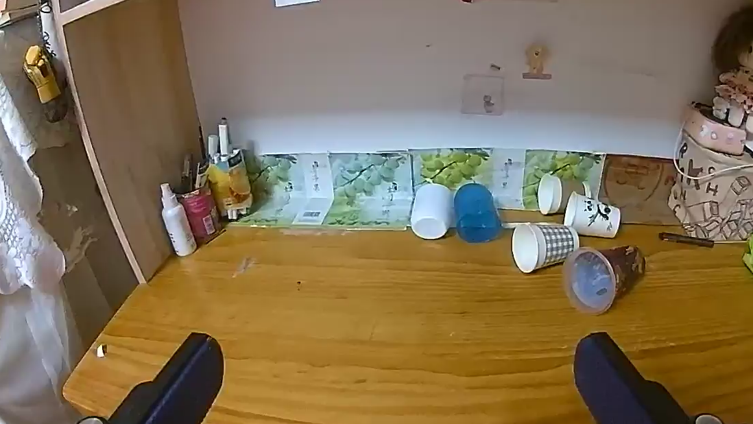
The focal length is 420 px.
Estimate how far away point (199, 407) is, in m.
0.089
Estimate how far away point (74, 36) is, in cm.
41.6
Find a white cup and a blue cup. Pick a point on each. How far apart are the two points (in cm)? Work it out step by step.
White cup: at (535, 244), depth ≈ 57.2 cm
Blue cup: at (479, 223), depth ≈ 66.3 cm
Offset across the image ≈ 7.1 cm
Depth offset = 66.3 - 57.2 = 9.1 cm
Distance = √(offset across the image² + depth offset²) = √(7.1² + 9.1²) = 11.5 cm
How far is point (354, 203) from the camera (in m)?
0.803
